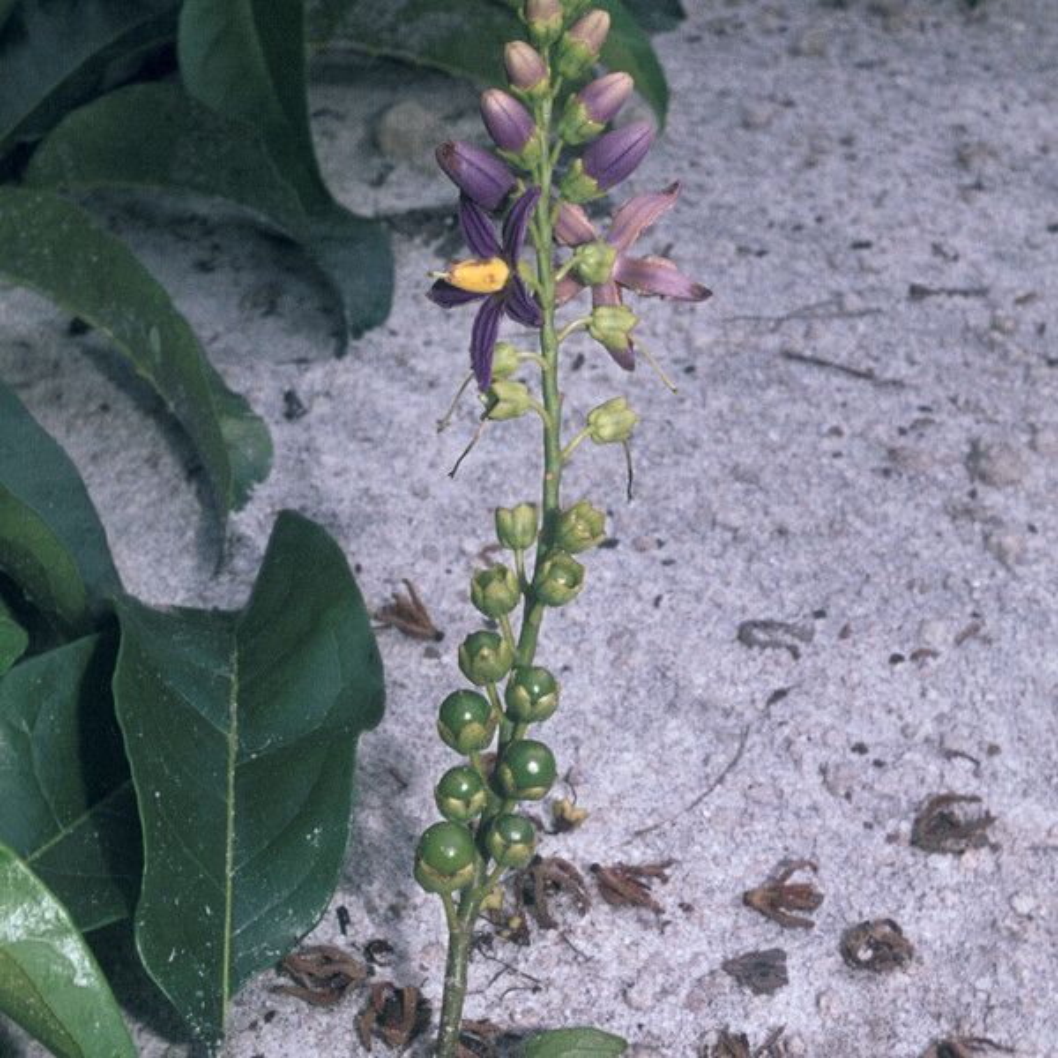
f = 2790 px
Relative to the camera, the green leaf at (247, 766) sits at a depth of 0.531 m.
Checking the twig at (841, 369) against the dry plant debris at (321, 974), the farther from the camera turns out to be the twig.
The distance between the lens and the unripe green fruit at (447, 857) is 0.451 m.
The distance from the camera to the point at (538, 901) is 0.549 m.
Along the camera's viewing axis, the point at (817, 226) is 0.751 m out.
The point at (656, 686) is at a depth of 0.602 m.
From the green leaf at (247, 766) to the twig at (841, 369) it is 0.225 m.
